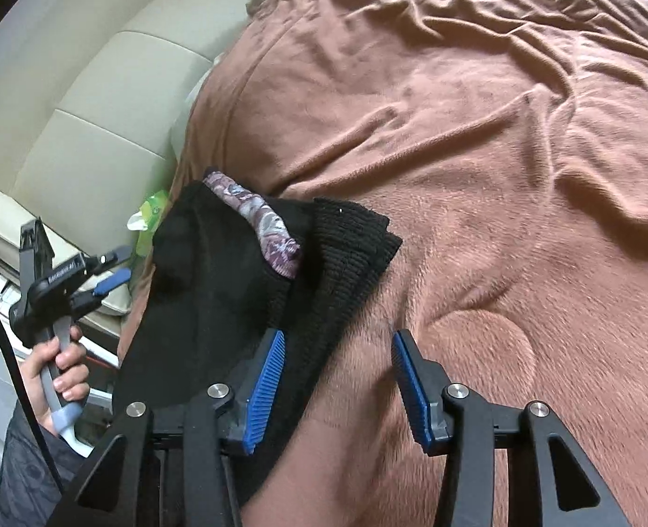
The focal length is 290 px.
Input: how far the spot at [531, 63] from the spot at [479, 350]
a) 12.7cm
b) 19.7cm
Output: b)
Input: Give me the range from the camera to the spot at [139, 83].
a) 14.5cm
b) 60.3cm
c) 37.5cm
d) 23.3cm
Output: c)
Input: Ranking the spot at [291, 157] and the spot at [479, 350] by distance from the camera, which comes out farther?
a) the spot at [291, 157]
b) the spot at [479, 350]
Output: a)
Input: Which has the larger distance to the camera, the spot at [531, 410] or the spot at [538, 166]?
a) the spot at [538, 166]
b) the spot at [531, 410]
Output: a)
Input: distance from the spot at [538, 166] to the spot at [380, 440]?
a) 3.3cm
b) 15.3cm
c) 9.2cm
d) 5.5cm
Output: b)
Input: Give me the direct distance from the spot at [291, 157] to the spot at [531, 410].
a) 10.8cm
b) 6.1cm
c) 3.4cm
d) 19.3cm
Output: d)
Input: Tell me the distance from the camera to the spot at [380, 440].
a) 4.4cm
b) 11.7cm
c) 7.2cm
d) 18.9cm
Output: b)
